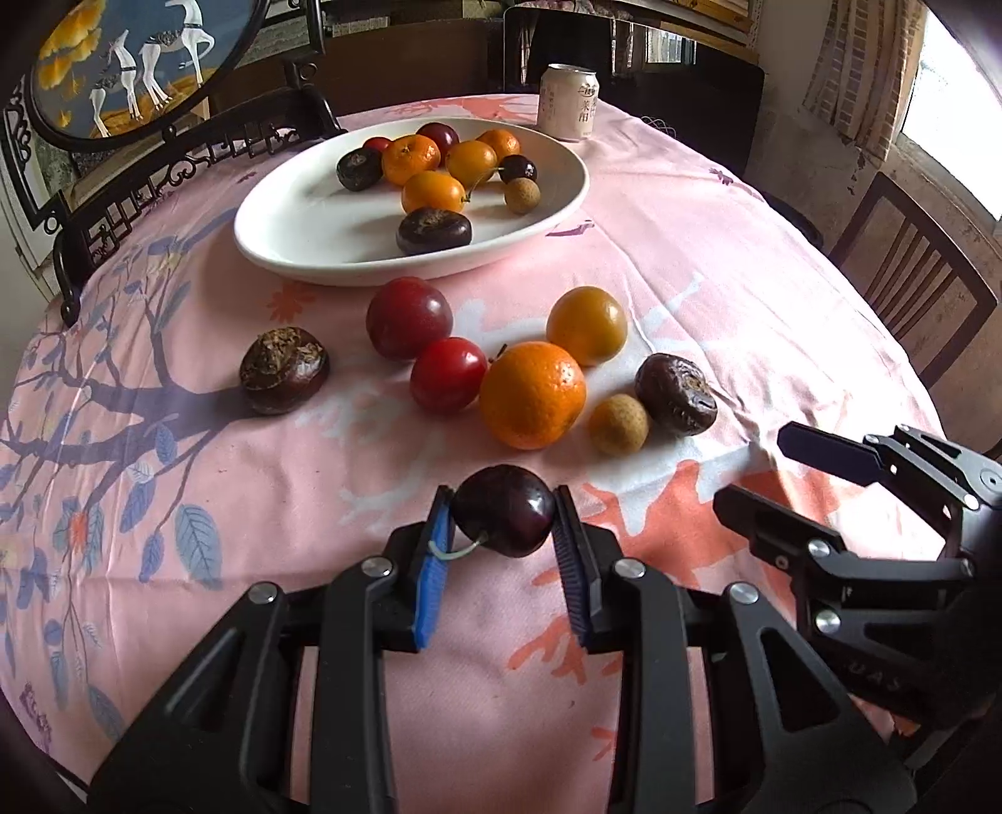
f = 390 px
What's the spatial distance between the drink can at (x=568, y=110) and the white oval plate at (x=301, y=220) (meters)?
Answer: 0.297 m
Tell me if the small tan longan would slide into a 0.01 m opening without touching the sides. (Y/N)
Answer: N
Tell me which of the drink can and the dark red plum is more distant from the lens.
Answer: the drink can
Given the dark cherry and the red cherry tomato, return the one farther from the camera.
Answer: the red cherry tomato
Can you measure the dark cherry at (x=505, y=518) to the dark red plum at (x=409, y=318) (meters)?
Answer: 0.091 m
